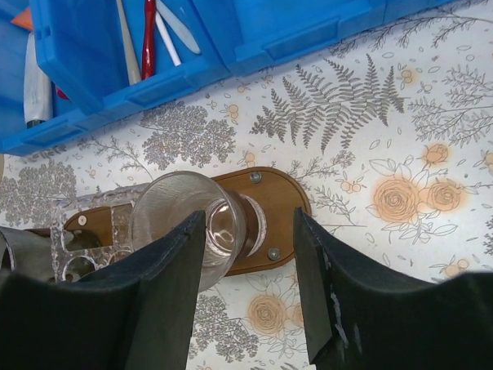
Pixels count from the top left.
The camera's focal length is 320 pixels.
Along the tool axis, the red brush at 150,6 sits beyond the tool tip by 31.9 cm.
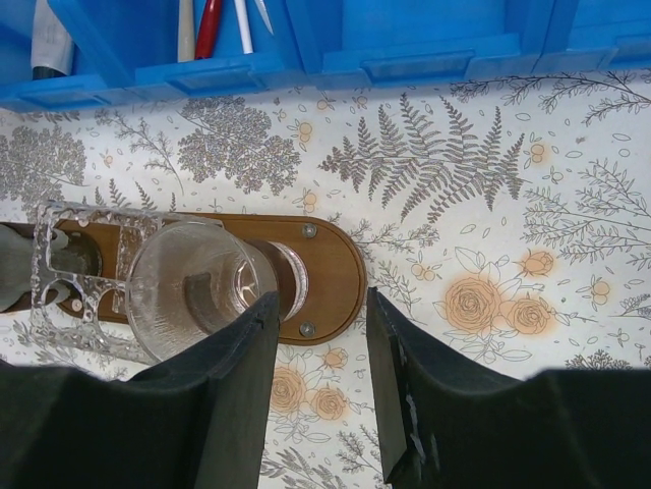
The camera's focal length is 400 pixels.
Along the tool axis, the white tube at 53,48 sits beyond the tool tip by 30.5 cm.
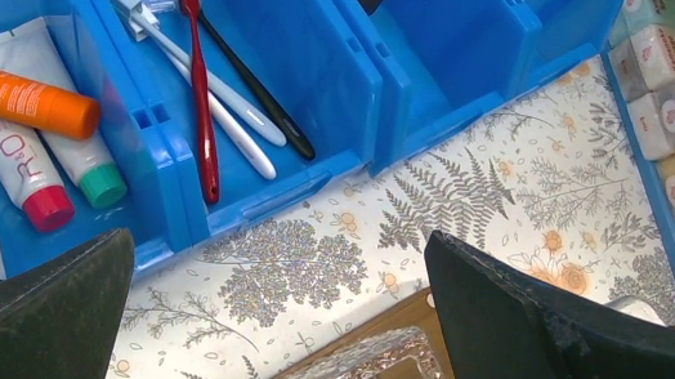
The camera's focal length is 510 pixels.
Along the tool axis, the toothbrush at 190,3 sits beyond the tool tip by 29.3 cm.
